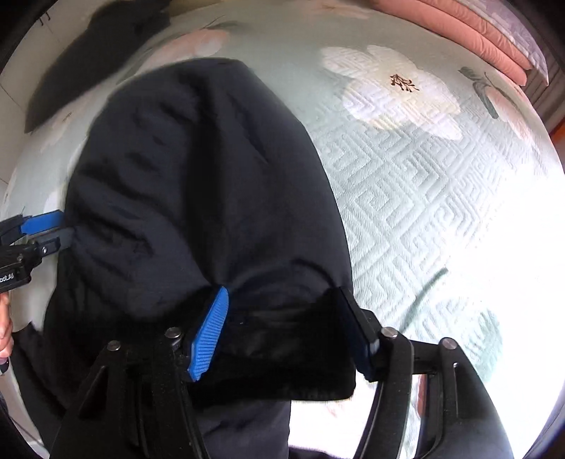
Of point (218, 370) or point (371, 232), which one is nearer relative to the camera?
point (218, 370)

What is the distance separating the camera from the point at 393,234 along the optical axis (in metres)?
0.142

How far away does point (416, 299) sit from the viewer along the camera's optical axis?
0.129 meters

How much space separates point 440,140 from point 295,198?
0.175 metres

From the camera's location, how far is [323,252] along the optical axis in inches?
4.78

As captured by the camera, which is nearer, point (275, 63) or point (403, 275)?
point (403, 275)

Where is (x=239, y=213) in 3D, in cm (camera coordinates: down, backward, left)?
(-1.1, -12.3, 2.5)

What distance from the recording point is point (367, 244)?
0.463ft

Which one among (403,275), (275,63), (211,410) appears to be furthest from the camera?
(275,63)

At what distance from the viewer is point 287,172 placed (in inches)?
5.10

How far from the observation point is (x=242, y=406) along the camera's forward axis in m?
0.094

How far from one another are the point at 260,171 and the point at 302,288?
74 millimetres

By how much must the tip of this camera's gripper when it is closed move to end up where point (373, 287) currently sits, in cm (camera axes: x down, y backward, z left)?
(0.0, -0.4, -6.0)

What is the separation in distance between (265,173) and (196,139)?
5.8 cm

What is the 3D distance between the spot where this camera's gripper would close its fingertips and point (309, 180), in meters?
0.071

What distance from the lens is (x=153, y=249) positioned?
0.119 m

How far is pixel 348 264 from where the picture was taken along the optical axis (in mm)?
126

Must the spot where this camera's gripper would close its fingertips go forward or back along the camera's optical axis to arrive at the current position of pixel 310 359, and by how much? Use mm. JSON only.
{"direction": "back", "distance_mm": 25}

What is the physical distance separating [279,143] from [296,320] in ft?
0.358

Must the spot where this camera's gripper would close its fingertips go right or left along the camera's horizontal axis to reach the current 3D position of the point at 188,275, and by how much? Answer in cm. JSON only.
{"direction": "left", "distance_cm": 5.7}

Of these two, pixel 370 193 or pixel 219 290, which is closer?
pixel 219 290

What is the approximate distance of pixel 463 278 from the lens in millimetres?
129

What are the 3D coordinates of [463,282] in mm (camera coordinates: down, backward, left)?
(41, -128, -148)

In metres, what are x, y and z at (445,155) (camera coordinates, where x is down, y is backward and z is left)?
(-0.076, -0.158, -0.159)

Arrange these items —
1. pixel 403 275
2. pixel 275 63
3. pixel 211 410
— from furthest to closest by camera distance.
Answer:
pixel 275 63, pixel 403 275, pixel 211 410

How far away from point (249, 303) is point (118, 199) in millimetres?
117

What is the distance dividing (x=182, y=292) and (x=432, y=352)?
0.130 m
